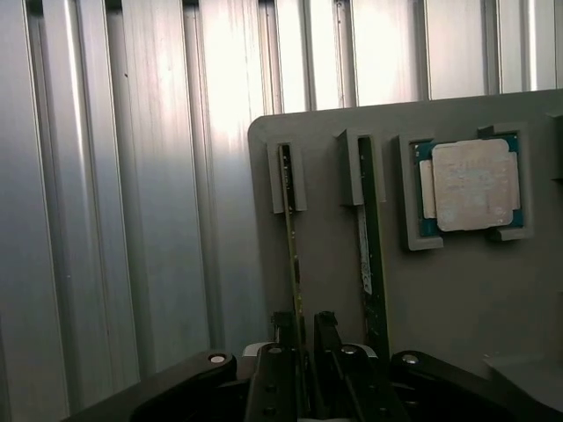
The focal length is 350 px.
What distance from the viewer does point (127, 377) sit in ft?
0.617

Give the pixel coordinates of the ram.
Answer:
(292, 228)

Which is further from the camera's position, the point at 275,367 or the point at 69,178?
the point at 69,178

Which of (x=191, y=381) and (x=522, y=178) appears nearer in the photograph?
(x=191, y=381)

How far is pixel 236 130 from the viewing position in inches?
7.28

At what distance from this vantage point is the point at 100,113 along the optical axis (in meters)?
0.183

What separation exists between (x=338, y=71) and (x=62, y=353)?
21.4 centimetres

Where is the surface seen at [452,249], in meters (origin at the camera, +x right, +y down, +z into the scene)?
(0.091, 0.018, 0.181)

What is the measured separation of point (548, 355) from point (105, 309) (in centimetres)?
24.3

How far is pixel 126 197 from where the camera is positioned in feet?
0.607

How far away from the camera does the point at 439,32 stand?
0.186 m

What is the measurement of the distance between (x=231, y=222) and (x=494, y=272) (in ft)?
0.469

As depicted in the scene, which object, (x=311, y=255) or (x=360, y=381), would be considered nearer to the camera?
(x=360, y=381)

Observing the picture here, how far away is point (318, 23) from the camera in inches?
7.28

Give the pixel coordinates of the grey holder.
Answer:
[330, 265]

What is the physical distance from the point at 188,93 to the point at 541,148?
0.623ft

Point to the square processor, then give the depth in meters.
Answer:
[472, 185], 0.166 meters

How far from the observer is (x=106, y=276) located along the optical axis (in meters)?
0.186

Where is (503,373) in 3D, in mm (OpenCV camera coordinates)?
(116, 82, 178)

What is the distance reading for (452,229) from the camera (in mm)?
167
